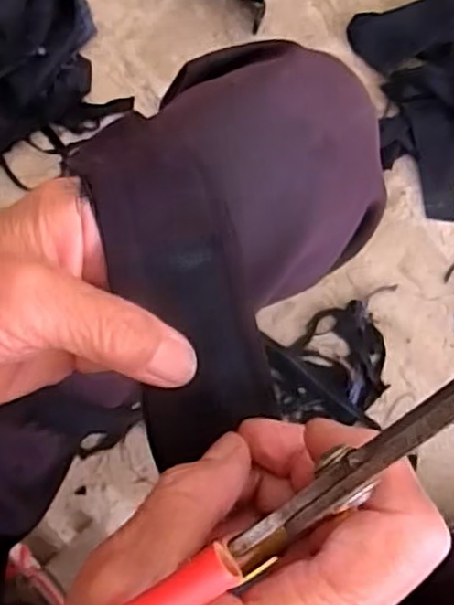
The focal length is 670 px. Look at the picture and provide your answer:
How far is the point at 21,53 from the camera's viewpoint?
75.8 cm

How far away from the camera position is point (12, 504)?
14.66 inches

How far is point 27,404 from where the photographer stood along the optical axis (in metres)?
0.333

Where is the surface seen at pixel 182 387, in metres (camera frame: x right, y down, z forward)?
(-0.015, 0.028, 0.222)

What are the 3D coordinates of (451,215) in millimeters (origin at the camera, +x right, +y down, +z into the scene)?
(260, -102, 766)

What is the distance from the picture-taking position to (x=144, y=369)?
0.708 feet

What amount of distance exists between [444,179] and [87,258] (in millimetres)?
632

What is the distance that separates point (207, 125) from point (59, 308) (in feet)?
0.445

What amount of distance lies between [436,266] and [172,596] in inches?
26.09

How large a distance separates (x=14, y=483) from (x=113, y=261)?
0.654 feet

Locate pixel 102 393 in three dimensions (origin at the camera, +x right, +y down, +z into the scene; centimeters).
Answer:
(-6.8, 5.0, 37.1)

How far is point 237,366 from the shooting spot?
0.222m

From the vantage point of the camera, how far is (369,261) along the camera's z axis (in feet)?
2.487

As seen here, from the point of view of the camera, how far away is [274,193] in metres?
0.297

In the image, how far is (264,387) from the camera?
0.222 meters

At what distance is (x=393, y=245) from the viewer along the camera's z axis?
2.500 ft

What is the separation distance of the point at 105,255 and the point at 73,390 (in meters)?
0.144
